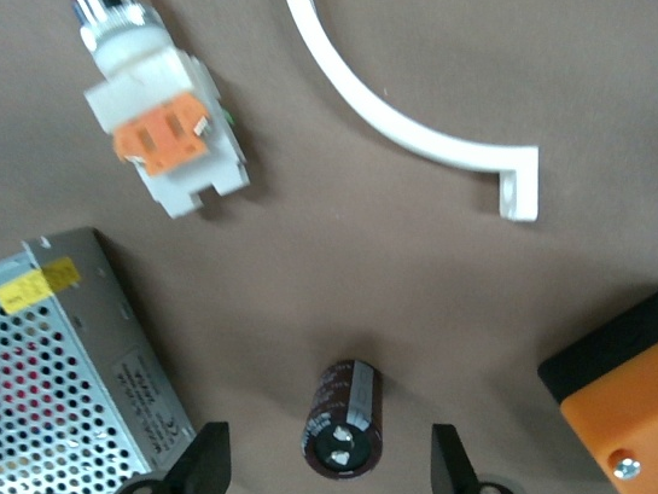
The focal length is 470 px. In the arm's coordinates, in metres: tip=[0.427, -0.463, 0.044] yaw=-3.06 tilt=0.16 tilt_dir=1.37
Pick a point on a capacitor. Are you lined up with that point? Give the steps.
Capacitor: pixel (343, 431)
Spot straight below the gripper: (329, 457)
Offset right in the image: about 0.005 m
Offset up in the image: about 0.011 m
Image right, in the arm's axes = (cos(yaw), sin(yaw)) = (cos(-3.06), sin(-3.06)) = (-0.997, -0.082)
Image up, in the arm's axes = (-sin(yaw), cos(yaw)) = (0.082, -0.997)
Move = offset right * image right + offset up * image up = 0.005 * (-0.997, -0.082) + 0.011 * (0.082, -0.997) = (-0.004, -0.011) m
New position = tip + move = (0.427, -0.463) + (-0.004, -0.011) = (0.423, -0.474) m
Length of the move = sqrt((-0.004)^2 + (-0.011)^2) = 0.012 m
Lined up (within 0.02 m)? 0.012 < 0.02, so yes
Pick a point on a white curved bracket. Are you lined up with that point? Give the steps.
White curved bracket: pixel (514, 163)
Spot straight below the gripper: (329, 457)
Offset right in the image: about 0.065 m
Offset up in the image: about 0.100 m
Image right, in the arm's axes = (cos(yaw), sin(yaw)) = (cos(-3.06), sin(-3.06)) = (-0.997, -0.082)
Image up, in the arm's axes = (-sin(yaw), cos(yaw)) = (0.082, -0.997)
Move = offset right * image right + offset up * image up = 0.065 * (-0.997, -0.082) + 0.100 * (0.082, -0.997) = (-0.057, -0.105) m
New position = tip + move = (0.427, -0.463) + (-0.057, -0.105) = (0.370, -0.568) m
Length of the move = sqrt((-0.057)^2 + (-0.105)^2) = 0.119 m
Lined up (within 0.02 m)? 0.119 >= 0.02, so no
